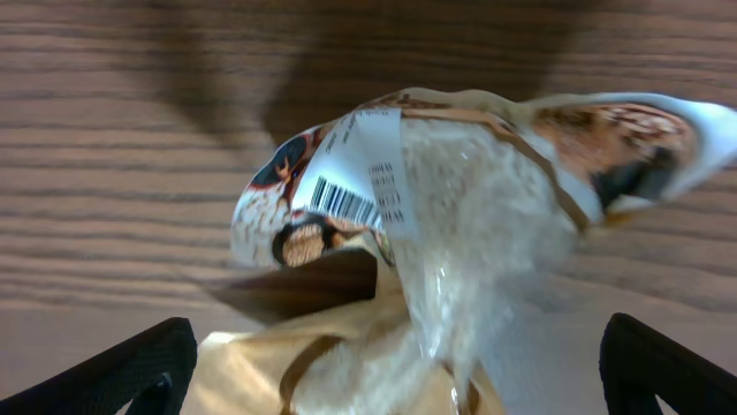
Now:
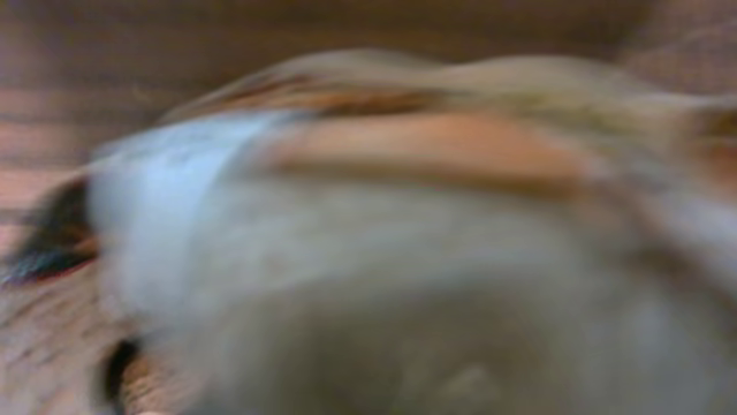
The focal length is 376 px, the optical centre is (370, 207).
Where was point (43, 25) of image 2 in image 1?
[227, 107]
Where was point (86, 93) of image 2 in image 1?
[238, 137]
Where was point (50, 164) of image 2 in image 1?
[210, 173]
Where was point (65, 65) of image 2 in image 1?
[232, 124]
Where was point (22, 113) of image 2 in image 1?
[205, 147]
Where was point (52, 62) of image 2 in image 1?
[226, 123]
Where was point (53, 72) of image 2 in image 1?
[225, 127]
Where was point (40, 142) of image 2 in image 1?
[209, 161]
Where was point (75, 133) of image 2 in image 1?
[228, 157]
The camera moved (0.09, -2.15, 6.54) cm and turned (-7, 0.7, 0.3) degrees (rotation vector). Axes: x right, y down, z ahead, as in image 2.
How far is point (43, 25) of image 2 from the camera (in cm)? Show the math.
In image 1: (227, 107)
Lens distortion: small
Without the rotation = (227, 107) rotated by (7, -0.7, -0.3) degrees = (215, 56)
Shift in x = 215 - 43 = 172 px
Pixels from centre = 215 - 370 = -155 px
Depth = (focal length * move right - pixels from centre * move ahead) / shift = (376 * 0.09 - (-155) * 6.54) / 172 = (33.84 - (-1013.7)) / 172 = 1047.54 / 172 = 6.1 cm
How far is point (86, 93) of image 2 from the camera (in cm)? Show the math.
In image 1: (238, 137)
Lens distortion: small
Without the rotation = (238, 137) rotated by (7, -0.7, -0.3) degrees = (228, 88)
Shift in x = 228 - 86 = 142 px
Pixels from centre = 228 - 370 = -142 px
Depth = (focal length * move right - pixels from centre * move ahead) / shift = (376 * 0.09 - (-142) * 6.54) / 142 = (33.84 - (-928.68)) / 142 = 962.52 / 142 = 6.8 cm
